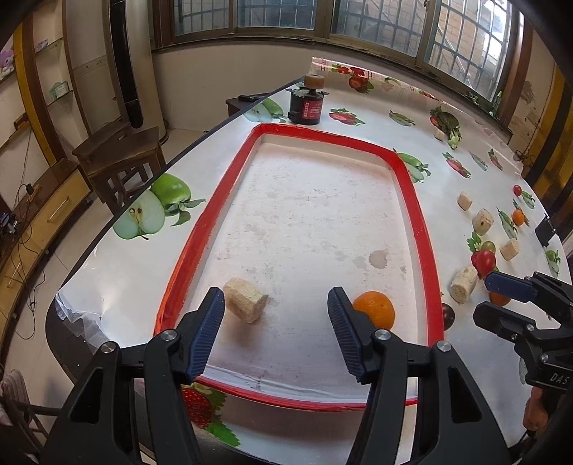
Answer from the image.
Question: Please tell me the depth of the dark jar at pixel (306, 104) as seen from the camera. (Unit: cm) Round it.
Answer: 32 centimeters

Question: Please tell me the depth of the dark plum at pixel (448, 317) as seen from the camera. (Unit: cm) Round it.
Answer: 14 centimeters

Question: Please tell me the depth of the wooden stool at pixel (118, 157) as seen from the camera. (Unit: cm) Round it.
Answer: 76 centimeters

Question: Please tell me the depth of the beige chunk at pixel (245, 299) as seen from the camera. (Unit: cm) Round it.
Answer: 14 centimeters

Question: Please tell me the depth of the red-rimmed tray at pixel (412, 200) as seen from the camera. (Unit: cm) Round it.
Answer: 22 centimeters

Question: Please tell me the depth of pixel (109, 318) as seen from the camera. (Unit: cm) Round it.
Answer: 14 centimeters

